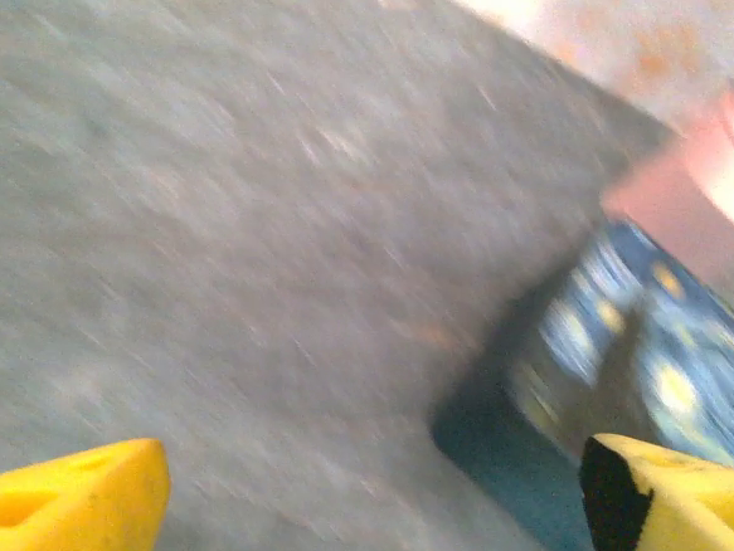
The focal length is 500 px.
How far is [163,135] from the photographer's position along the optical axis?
262mm

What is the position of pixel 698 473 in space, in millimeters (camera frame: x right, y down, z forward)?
(49, 30, 73)

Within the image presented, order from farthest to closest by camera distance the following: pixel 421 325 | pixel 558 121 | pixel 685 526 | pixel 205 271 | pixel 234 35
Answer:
pixel 558 121, pixel 234 35, pixel 421 325, pixel 205 271, pixel 685 526

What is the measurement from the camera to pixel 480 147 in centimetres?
34.7

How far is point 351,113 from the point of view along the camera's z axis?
1.043ft

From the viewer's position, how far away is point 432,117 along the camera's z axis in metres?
0.343

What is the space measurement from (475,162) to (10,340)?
0.911 ft

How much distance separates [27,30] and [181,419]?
0.226 meters

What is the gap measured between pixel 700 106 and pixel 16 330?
0.553 m

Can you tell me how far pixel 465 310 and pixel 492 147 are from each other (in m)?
0.137

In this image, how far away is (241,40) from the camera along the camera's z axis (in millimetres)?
314

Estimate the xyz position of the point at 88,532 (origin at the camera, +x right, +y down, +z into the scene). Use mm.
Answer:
(-41, 38, 72)

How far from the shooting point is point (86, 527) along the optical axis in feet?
0.235

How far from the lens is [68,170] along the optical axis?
23.5 cm

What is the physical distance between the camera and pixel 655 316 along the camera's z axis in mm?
216

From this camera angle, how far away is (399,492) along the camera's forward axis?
0.720ft

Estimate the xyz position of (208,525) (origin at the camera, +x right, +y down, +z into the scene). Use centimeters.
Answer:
(-6.1, 9.7, 18.9)

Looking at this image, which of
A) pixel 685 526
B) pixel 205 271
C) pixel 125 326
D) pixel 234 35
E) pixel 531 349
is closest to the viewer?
pixel 685 526

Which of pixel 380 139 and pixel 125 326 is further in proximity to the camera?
pixel 380 139

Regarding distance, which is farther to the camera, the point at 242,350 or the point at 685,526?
the point at 242,350

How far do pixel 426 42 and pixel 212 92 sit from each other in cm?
18.1

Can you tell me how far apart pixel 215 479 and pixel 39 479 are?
13.2 cm
